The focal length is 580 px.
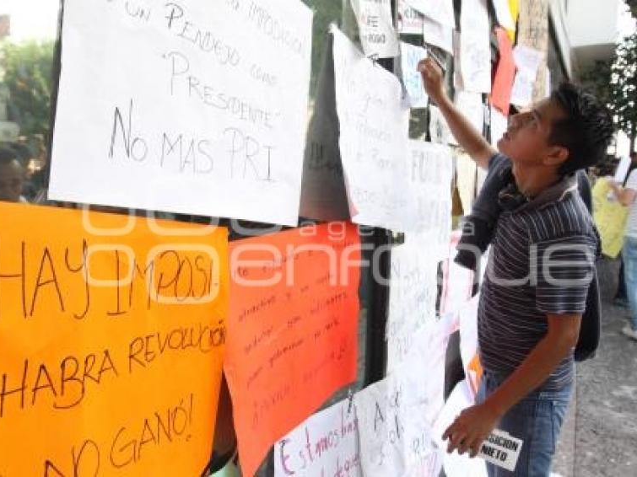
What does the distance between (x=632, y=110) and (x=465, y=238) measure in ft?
34.1

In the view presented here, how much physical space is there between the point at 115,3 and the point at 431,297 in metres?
1.54

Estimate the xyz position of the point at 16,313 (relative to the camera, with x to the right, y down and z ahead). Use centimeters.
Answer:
(-34, 8, 65)

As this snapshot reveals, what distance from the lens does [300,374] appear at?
1.26 meters

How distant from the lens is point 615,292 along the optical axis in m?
6.97

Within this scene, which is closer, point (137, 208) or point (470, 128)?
point (137, 208)

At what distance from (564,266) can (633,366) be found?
3797 millimetres

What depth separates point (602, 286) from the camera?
23.8 ft

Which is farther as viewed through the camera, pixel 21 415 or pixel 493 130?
pixel 493 130

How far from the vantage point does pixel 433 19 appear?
70.7 inches

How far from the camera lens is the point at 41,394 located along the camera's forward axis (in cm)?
69

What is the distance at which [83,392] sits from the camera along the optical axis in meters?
0.74

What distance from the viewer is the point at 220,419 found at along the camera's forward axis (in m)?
1.04

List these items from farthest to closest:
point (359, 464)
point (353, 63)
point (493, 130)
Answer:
point (493, 130) > point (359, 464) > point (353, 63)

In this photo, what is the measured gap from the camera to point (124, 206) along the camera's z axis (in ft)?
2.55

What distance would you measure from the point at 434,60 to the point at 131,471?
1.44 meters

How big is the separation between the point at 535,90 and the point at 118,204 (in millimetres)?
3083

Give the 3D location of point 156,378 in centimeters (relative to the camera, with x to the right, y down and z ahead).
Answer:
(-24, 21, 85)

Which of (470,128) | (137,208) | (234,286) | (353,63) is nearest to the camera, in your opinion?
(137,208)

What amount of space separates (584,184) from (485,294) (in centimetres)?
92

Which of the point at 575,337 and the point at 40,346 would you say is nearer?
the point at 40,346

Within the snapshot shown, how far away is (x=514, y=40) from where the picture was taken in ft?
9.59

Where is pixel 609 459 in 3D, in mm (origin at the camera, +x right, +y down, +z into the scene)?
(1579, 1201, 3113)
